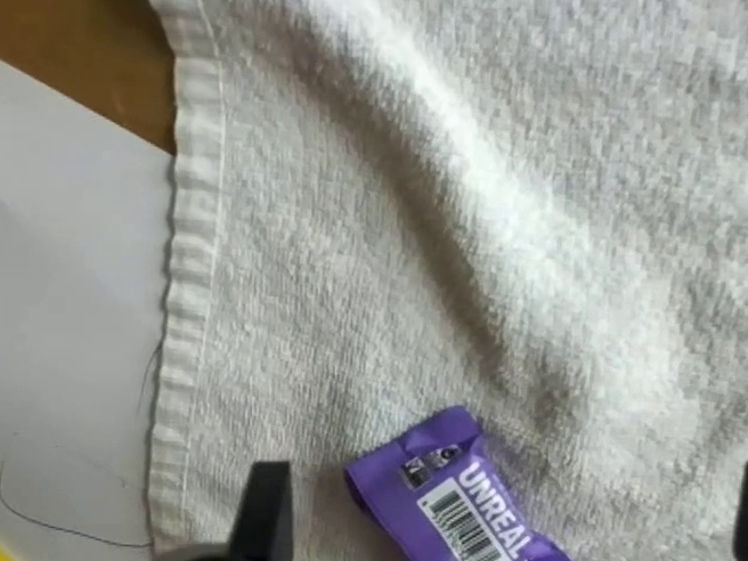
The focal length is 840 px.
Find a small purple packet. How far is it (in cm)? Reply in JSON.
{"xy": [427, 485], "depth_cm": 26.1}
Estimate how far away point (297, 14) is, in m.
0.237
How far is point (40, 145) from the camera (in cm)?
27.6
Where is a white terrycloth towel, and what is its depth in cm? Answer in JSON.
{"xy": [649, 209], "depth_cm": 23.3}
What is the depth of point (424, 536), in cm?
26.1
